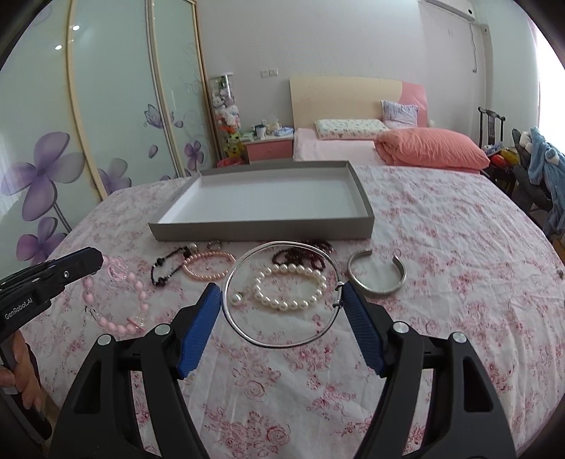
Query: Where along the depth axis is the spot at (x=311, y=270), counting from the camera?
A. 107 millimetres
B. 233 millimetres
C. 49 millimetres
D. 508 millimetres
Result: B. 233 millimetres
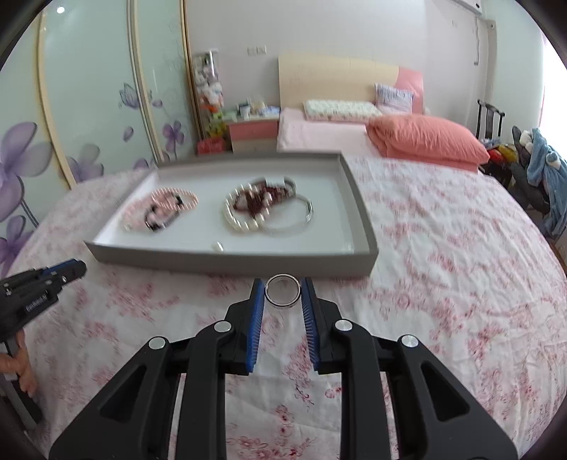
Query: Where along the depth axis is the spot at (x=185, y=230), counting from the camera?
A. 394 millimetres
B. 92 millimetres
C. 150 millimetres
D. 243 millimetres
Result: D. 243 millimetres
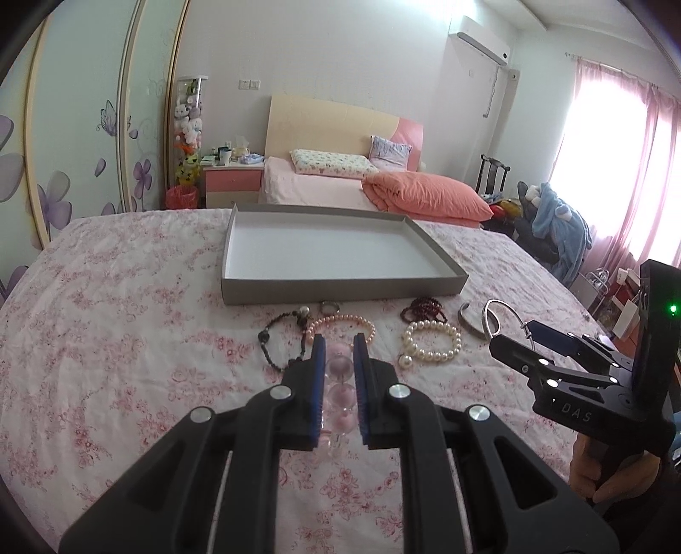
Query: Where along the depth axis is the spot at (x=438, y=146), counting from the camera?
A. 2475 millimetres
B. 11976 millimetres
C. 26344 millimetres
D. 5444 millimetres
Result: A. 2475 millimetres
